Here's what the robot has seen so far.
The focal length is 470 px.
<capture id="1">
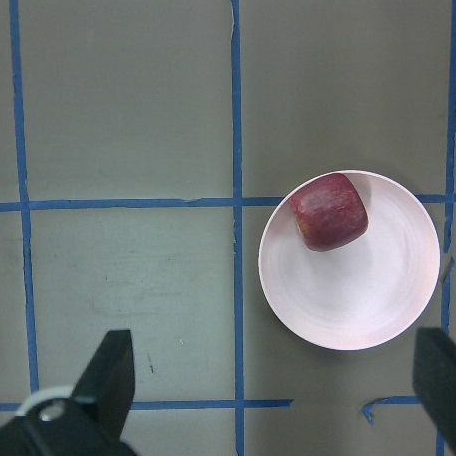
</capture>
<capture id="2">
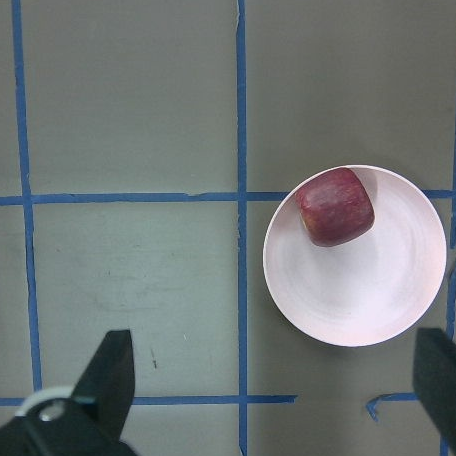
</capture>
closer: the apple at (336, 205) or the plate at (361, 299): the apple
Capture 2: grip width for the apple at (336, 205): 7 cm
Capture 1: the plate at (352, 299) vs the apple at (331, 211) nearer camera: the apple
